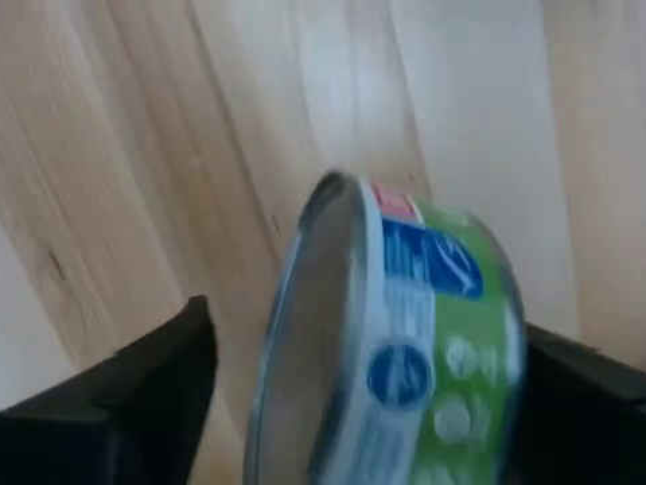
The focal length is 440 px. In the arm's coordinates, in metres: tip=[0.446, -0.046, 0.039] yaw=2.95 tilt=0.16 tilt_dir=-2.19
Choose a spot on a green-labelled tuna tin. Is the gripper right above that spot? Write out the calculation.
Green-labelled tuna tin: pixel (393, 357)
Going straight down, the gripper lands at: (344, 318)
Gap right in the image ≈ 0.000 m
Gap up in the image ≈ 0.012 m (as if seen from straight overhead; perspective puts the point's pixel below the landing spot)
Image right, in the arm's axes = (cos(yaw), sin(yaw)) = (cos(2.95), sin(2.95)) = (-0.982, 0.190)
Image up, in the arm's axes = (-sin(yaw), cos(yaw)) = (-0.190, -0.982)
Move = gap right × image right + gap up × image up = 0.000 × (-0.982, 0.190) + 0.012 × (-0.190, -0.982) = (-0.002, -0.012) m
Target = tip + move = (0.446, -0.046) + (-0.002, -0.012) = (0.444, -0.058) m
Length of the move = √((-0.002)² + (-0.012)²) = 0.012 m
Lined up (within 0.02 m)? 0.012 < 0.02, so yes
